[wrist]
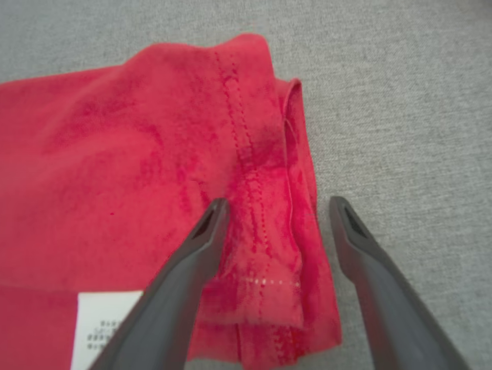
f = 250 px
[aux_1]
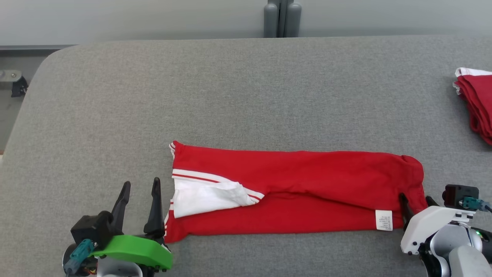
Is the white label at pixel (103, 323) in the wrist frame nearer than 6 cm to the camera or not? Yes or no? no
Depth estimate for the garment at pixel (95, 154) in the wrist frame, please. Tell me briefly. The garment at pixel (95, 154) in the wrist frame sits about 11.3 cm away.
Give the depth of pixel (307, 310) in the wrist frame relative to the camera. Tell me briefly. 8.8 cm or so.
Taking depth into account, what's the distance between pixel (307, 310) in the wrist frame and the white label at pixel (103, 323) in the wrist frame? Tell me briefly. Estimated: 7.7 cm.
